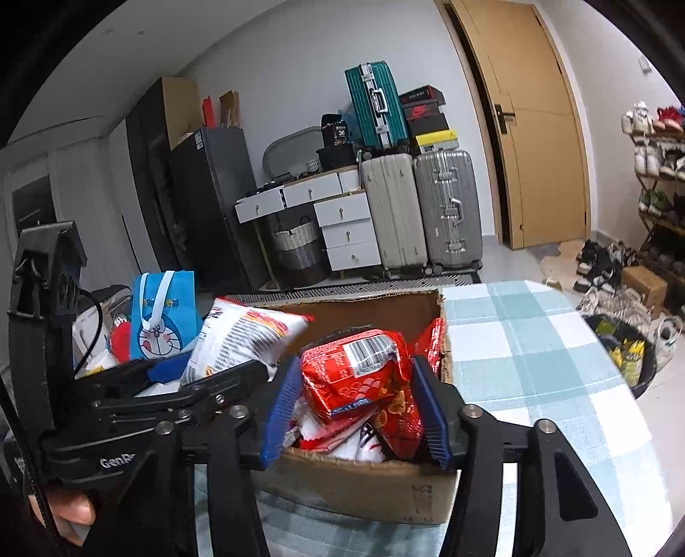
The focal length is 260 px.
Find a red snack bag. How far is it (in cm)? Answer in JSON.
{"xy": [348, 374], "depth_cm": 13.6}
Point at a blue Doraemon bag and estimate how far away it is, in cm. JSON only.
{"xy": [165, 321], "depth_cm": 54.8}
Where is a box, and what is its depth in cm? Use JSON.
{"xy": [386, 492], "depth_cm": 10.9}
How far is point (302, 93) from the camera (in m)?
2.15
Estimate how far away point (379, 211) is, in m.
2.02
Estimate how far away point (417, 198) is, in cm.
192.4
